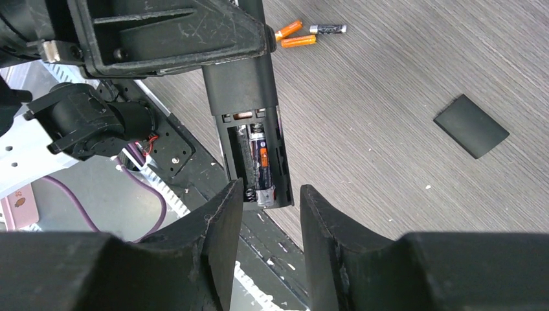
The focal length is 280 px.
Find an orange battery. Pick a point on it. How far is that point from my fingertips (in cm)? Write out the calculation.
Where the fingertips would meet: at (270, 188), depth ~ 14.9 cm
Orange battery: at (305, 40), depth ~ 33.5 cm
Forward = object depth - fingertip depth = 33.5 - 14.9 = 18.6 cm
Right of the fingertips ~ 3.9 cm
Down from the fingertips ~ -15.6 cm
Distance = sqrt(forward**2 + right**2 + down**2) = sqrt(18.6**2 + 3.9**2 + (-15.6)**2) = 24.6 cm
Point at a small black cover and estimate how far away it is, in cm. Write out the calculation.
Pixel: (463, 121)
Edge pixels: (448, 106), (493, 147)
Span in pixels = sqrt((493 - 448)**2 + (147 - 106)**2) = 61 px
Real span ~ 6.3 cm
Depth = focal length * real span / span in pixels = 280 * 6.3 / 61 = 28.9 cm
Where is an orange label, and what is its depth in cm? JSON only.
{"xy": [263, 149], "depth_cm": 15.9}
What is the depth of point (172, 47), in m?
0.142
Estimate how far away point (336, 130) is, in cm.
35.5
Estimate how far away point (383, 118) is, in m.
0.333
